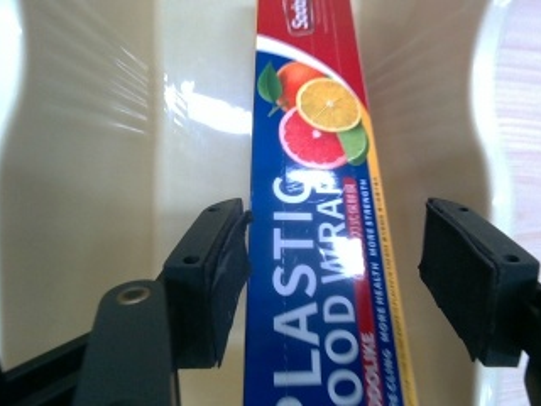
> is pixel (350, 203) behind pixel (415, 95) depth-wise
no
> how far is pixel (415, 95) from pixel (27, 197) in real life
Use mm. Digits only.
160
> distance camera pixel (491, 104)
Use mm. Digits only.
127
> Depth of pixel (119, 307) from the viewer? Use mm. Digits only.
66
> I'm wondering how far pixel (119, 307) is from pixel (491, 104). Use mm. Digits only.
134
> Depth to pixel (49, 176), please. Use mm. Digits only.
135
